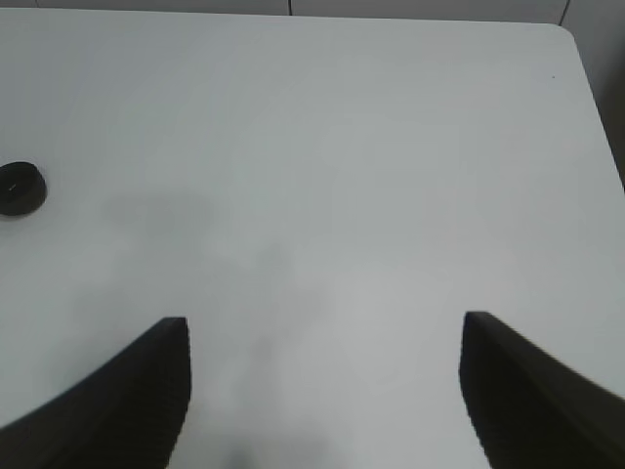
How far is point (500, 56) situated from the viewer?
1.855ft

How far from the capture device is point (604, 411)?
0.245 ft

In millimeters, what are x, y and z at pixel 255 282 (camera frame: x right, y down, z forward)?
(-46, 52, 390)

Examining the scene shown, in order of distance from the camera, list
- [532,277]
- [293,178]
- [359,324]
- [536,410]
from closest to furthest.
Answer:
[536,410], [359,324], [532,277], [293,178]

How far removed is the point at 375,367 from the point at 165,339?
0.275 m

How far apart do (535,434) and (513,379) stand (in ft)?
0.034

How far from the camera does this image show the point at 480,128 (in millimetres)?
497

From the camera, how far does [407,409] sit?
33.8 centimetres

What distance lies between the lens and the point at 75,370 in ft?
1.137

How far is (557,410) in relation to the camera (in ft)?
0.252

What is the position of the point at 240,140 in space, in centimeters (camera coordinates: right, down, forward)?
(-7.1, -7.6, 47.9)

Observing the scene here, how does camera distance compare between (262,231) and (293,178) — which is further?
(293,178)

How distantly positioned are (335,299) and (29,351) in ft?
0.737

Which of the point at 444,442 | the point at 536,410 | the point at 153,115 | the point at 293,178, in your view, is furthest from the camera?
the point at 153,115

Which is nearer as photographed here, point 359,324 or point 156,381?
point 156,381

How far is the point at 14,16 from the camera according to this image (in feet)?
1.904

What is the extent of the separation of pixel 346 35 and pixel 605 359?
0.424 metres

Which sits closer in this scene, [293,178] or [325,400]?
[325,400]

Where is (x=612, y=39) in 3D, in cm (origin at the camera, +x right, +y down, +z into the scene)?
(38.0, -22.6, 62.5)

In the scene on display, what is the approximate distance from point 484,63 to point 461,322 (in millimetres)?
324

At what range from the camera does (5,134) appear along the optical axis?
0.472 m

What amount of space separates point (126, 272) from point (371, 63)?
344mm

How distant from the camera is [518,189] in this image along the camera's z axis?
1.487ft
